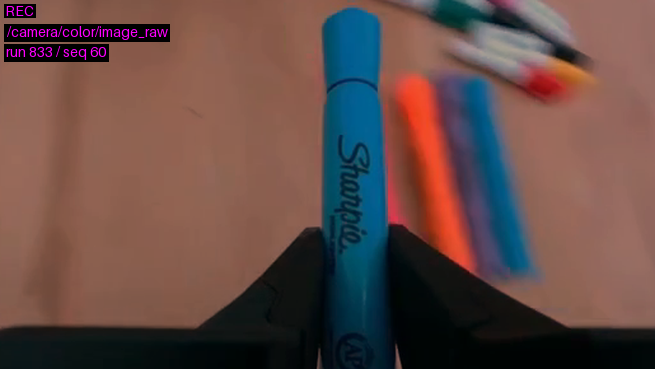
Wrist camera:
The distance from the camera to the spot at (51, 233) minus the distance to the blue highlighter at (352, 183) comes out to three inches.
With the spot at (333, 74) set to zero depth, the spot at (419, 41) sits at six inches.
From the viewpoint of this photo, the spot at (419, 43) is ten inches away.
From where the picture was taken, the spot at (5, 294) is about six inches away.
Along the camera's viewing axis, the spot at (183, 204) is eight inches out.
